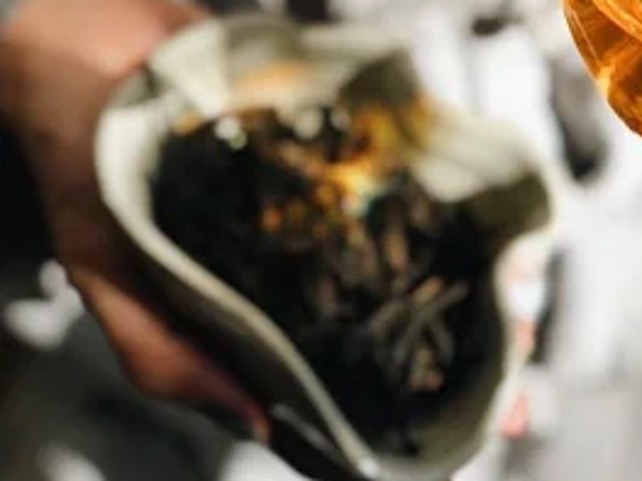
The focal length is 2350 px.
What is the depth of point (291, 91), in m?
0.530
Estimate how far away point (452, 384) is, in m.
0.504
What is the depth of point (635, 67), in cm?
37.7
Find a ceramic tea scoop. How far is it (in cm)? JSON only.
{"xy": [433, 167], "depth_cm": 52.5}
